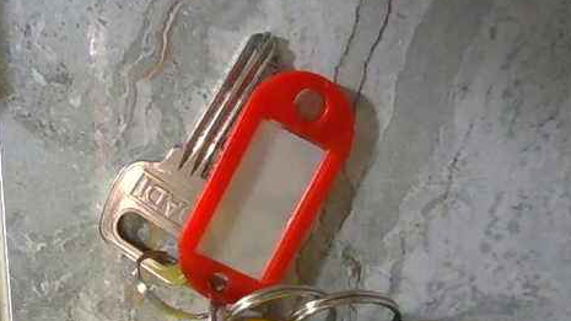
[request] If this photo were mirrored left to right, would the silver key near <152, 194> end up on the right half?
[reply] yes
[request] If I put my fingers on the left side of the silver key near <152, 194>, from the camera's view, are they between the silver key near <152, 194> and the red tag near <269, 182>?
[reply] no
